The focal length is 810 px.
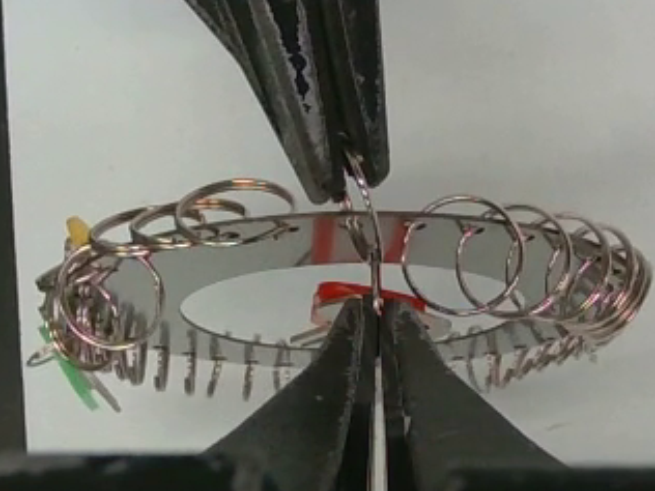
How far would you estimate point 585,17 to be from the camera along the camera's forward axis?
1.393ft

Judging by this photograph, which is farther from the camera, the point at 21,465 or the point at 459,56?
the point at 459,56

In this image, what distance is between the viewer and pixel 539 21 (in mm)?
422

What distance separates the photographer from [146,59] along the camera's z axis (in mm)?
397

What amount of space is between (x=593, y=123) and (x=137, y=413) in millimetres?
260

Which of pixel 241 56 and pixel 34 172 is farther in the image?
pixel 34 172

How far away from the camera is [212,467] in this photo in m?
0.036

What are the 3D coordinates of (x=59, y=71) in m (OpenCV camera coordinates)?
(-0.127, -0.083, 0.393)

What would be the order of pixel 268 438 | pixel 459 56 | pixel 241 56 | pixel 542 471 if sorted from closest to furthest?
1. pixel 542 471
2. pixel 268 438
3. pixel 241 56
4. pixel 459 56

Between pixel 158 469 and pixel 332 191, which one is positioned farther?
pixel 332 191

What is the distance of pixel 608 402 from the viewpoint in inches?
14.23

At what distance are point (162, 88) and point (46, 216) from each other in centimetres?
8.1

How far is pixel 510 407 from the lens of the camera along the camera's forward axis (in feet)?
1.172

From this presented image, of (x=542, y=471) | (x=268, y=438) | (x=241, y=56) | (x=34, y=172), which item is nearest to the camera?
(x=542, y=471)

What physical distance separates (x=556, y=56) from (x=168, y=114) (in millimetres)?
200

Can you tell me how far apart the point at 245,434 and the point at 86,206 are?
303 millimetres

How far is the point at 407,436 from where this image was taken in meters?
0.085

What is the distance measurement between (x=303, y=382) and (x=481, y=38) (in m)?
0.348

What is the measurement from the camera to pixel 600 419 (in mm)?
359

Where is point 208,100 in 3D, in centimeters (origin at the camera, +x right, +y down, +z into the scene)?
(-5.7, -7.0, 39.2)

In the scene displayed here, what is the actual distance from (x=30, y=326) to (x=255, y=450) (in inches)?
11.79

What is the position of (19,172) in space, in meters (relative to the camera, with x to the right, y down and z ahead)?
(-0.139, -0.033, 0.376)

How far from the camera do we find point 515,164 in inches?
15.57
